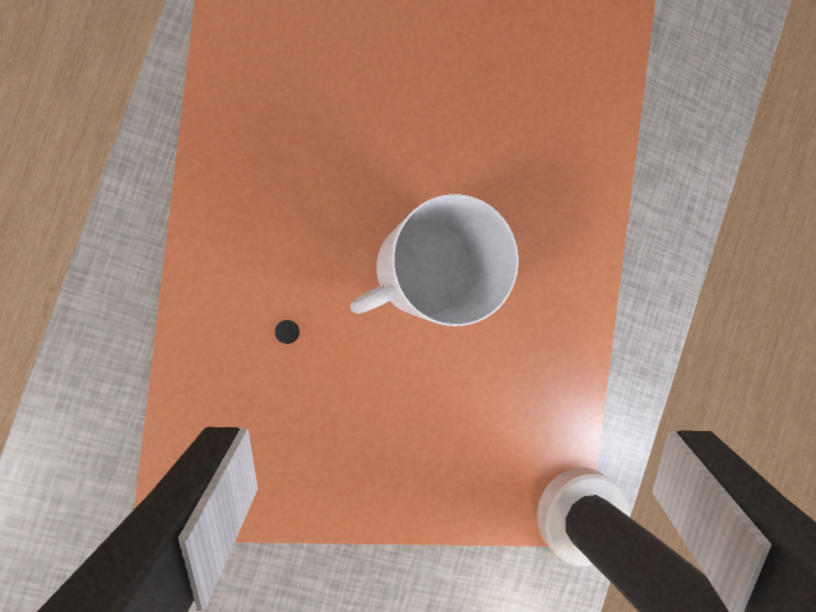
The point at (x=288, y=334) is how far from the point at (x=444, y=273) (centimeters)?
15cm
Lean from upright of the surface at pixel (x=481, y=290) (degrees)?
1°
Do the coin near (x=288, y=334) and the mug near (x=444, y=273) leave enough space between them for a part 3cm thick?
Yes
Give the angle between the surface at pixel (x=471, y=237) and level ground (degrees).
89°
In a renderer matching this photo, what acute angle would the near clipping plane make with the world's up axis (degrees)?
79°
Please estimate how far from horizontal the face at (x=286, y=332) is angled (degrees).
0°
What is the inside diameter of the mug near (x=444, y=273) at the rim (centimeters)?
9cm
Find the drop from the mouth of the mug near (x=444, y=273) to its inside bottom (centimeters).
10cm
